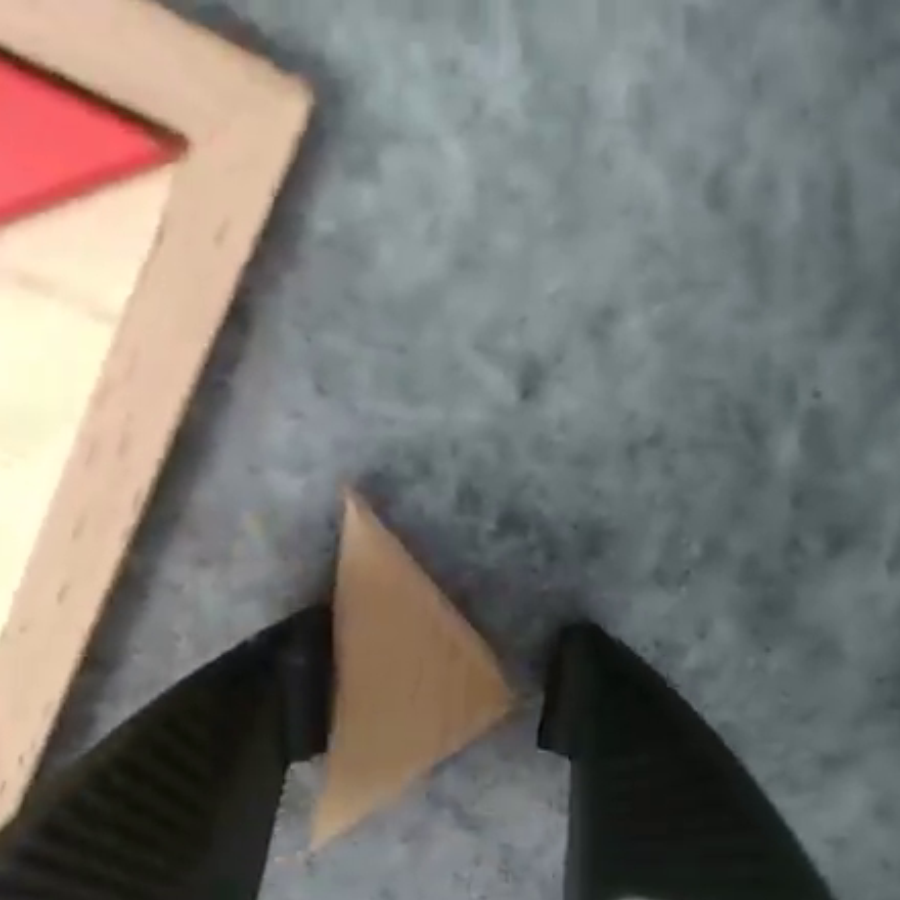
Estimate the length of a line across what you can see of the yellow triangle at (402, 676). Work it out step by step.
Actual size ≈ 2.1 cm
Endpoints: (336, 670), (505, 686)
Size in the image = √((505 - 336)² + (686 - 670)²) = 170 px
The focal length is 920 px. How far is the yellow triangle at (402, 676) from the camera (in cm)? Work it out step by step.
Depth = focal length × actual size / size in the image = 920 × 2.1 / 170 = 11.4 cm
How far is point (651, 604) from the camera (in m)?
0.12
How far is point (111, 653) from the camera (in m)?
0.12
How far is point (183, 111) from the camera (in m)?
0.09
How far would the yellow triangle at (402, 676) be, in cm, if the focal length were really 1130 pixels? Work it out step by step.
Depth = focal length × actual size / size in the image = 1130 × 2.1 / 170 = 14.0 cm
